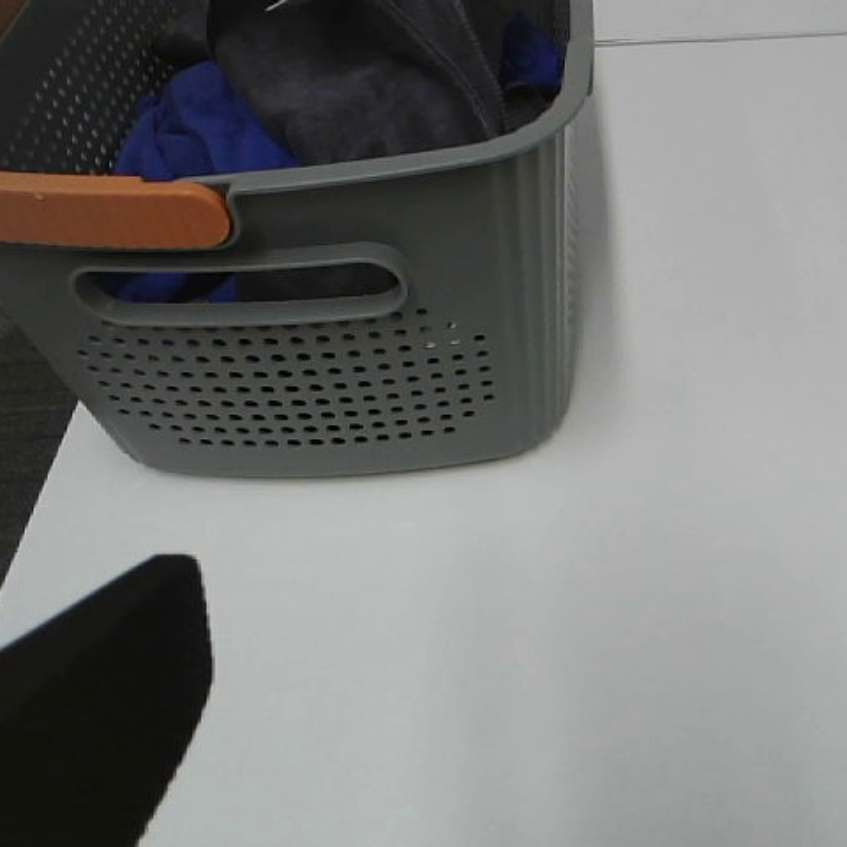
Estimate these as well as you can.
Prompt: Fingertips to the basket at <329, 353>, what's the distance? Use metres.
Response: 0.262 m

